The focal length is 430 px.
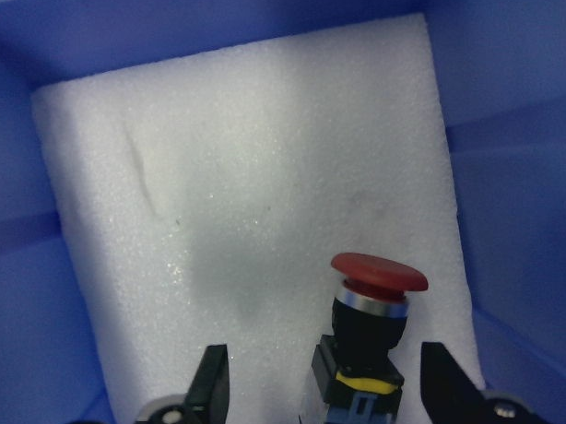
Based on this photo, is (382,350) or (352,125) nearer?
(382,350)

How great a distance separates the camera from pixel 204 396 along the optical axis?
116 millimetres

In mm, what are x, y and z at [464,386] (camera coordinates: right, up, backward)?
(49, -47, -114)

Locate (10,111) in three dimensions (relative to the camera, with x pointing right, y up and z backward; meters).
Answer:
(-0.109, 0.040, -0.173)

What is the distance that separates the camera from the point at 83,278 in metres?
0.200

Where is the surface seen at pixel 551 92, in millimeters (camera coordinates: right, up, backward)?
(78, 35, -122)

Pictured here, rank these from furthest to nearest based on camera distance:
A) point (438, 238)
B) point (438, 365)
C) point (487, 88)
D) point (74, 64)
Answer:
point (438, 238)
point (74, 64)
point (487, 88)
point (438, 365)

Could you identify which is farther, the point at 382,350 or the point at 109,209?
the point at 109,209

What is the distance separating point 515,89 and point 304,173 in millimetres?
91

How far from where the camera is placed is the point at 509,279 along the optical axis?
16.8cm

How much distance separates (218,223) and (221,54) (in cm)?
7.5

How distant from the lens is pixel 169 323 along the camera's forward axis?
0.203m

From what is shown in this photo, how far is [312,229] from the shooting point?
0.199 metres

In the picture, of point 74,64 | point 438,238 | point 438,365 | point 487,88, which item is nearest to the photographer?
point 438,365

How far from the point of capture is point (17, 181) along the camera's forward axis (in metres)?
0.171

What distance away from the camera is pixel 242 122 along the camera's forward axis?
0.192 metres

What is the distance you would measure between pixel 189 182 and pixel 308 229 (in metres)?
0.059

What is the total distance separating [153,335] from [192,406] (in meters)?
0.100

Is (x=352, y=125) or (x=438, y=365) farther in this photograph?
(x=352, y=125)

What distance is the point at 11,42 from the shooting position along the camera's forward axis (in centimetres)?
16.0

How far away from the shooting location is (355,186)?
0.197 m

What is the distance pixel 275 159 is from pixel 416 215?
2.77 inches

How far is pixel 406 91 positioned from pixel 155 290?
5.78 inches
